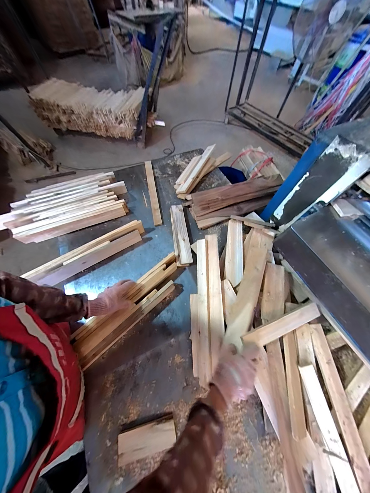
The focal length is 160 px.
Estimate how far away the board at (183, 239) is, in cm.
77.5
